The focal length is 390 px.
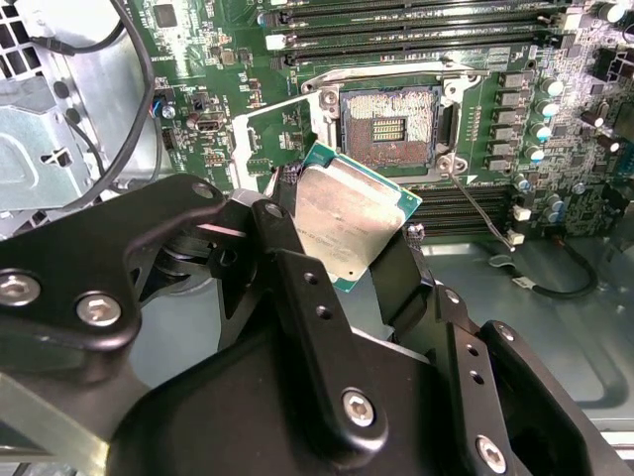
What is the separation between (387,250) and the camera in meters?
0.153

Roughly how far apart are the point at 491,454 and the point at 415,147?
0.670 feet

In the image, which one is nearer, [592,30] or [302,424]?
[302,424]

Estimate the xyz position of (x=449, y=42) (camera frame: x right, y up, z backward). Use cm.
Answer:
(7.3, 10.5, -21.2)

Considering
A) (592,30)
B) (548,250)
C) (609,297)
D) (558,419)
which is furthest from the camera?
(548,250)

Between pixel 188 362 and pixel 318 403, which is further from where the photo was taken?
pixel 188 362

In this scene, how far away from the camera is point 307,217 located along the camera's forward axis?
0.151m

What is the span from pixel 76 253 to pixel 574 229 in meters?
0.313

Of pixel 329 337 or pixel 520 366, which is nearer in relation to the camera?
pixel 329 337

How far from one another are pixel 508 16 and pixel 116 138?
0.248 m

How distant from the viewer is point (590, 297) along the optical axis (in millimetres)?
242

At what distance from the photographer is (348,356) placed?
7.3 cm

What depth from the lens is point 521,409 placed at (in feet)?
0.311

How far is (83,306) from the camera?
6.3 cm

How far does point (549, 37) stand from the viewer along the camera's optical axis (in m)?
0.202

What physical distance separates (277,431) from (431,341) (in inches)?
2.13

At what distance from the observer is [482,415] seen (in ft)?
0.248

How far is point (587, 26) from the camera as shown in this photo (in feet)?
0.682

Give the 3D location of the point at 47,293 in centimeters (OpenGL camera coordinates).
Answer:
(-4.3, -0.9, -6.2)

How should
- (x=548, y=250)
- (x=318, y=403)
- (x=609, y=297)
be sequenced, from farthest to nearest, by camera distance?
1. (x=548, y=250)
2. (x=609, y=297)
3. (x=318, y=403)

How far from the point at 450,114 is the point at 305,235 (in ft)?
0.454

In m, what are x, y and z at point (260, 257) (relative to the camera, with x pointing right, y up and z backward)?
(-0.014, -0.006, -0.101)

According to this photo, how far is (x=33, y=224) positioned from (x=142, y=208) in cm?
17.7
